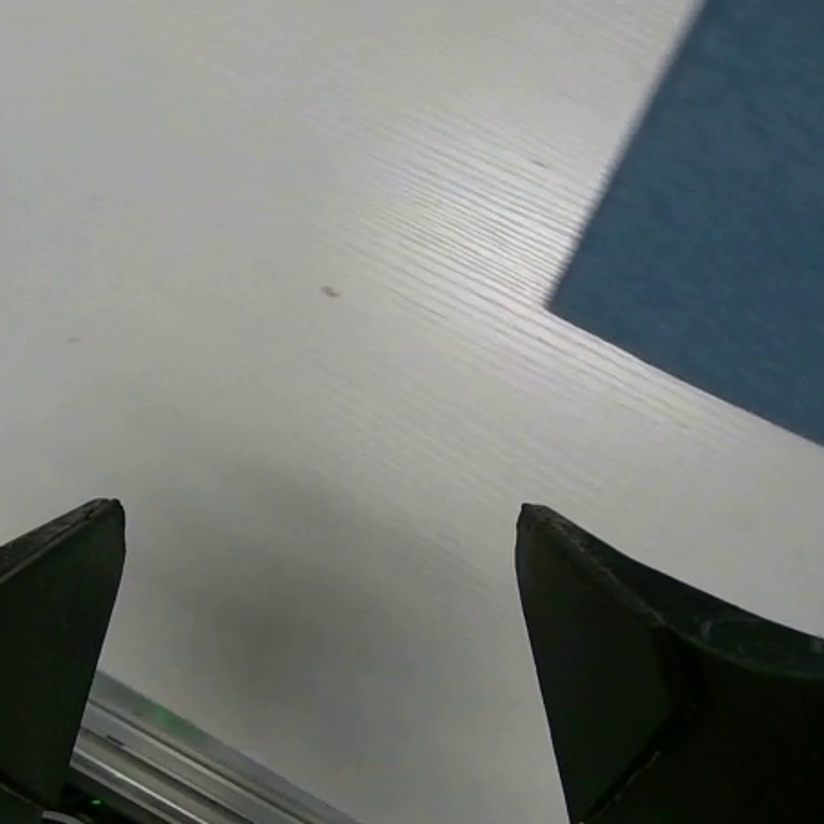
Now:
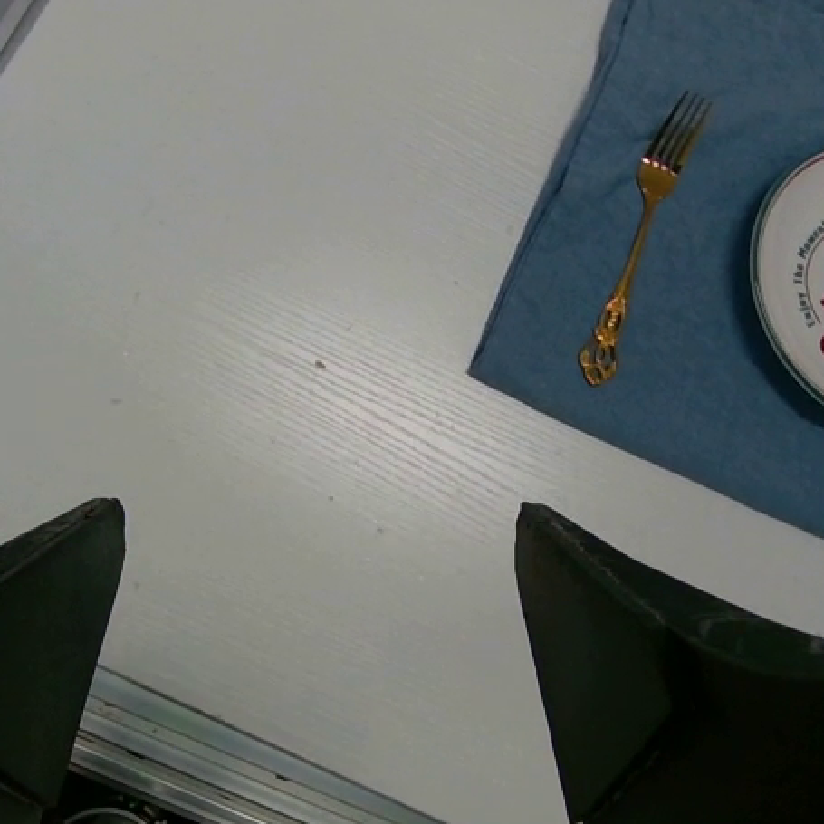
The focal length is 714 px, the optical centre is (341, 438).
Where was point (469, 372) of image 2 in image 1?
[549, 304]
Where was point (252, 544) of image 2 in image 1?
[239, 525]
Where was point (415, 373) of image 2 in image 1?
[466, 306]
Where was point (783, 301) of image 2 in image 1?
out of view
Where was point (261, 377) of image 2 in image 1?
[254, 310]
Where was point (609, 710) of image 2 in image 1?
on the gripper
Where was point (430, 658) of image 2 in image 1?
[458, 685]
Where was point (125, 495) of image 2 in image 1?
[92, 457]
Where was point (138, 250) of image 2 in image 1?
[100, 137]
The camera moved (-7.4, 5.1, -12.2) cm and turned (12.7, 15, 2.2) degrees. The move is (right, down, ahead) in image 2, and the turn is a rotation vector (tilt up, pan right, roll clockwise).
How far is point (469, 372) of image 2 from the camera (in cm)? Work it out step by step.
In image 1: (549, 304)
Lens distortion: small
Without the rotation = (549, 304) rotated by (-12.7, -15, -2.2) degrees = (352, 463)
Shift in x = 352 - 469 = -117 px
Pixels from centre = 352 - 341 = 11 px
Depth = (focal length × move right - pixels from centre × move ahead) / shift = (714 × (-7.4) - 11 × (-12.2)) / (-117) = (-5283.6 - (-134.2)) / (-117) = -5149.4 / (-117) = 44.0 cm
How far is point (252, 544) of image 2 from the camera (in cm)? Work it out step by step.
In image 1: (239, 525)
Lens distortion: small
Without the rotation = (239, 525) rotated by (-12.7, -15, -2.2) degrees = (30, 716)
Shift in x = 30 - 252 = -222 px
Pixels from centre = 30 - 341 = -311 px
Depth = (focal length × move right - pixels from centre × move ahead) / shift = (714 × (-7.4) - (-311) × (-12.2)) / (-222) = (-5283.6 - 3794.2) / (-222) = -9077.8 / (-222) = 40.9 cm
